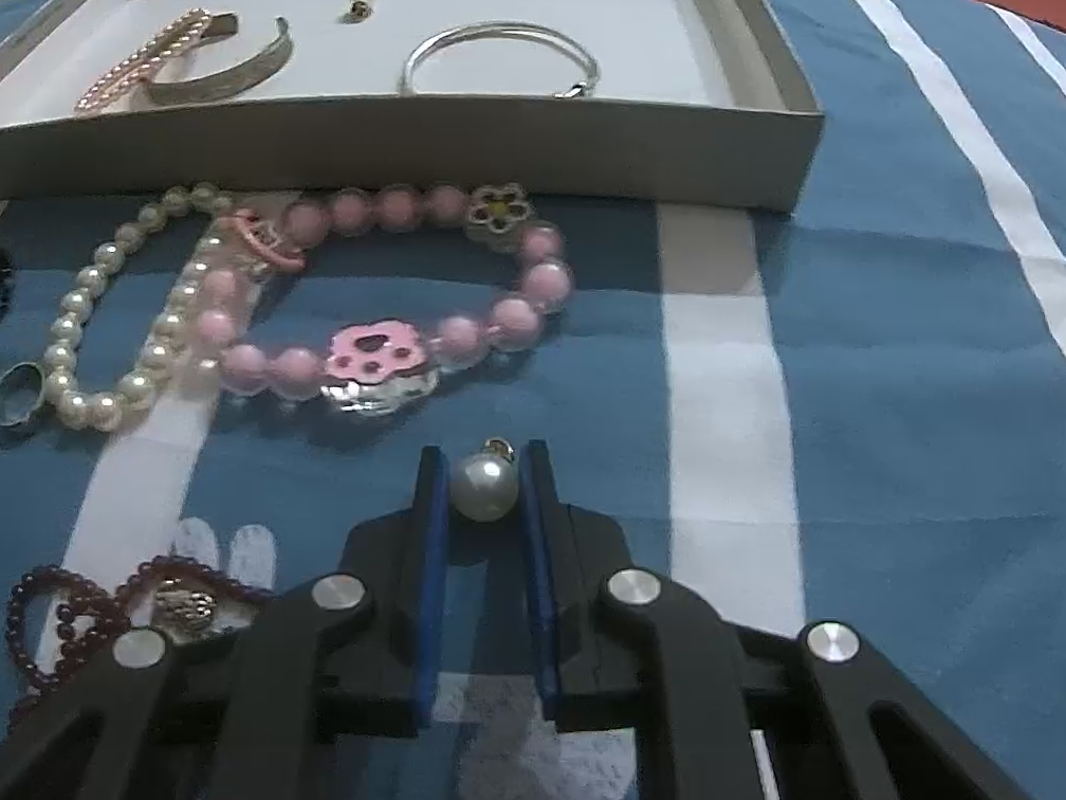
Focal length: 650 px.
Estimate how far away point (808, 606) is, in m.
0.108
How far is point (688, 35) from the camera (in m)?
0.245
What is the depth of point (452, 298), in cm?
16.1
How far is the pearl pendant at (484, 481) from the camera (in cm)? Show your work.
Real span ≈ 1.5 cm
Endpoints: (484, 442), (484, 522)
Span in pixels = 522 - 442 = 80 px
Distance = focal length * real span / span in pixels = 650 * 1.5 / 80 = 12.2 cm
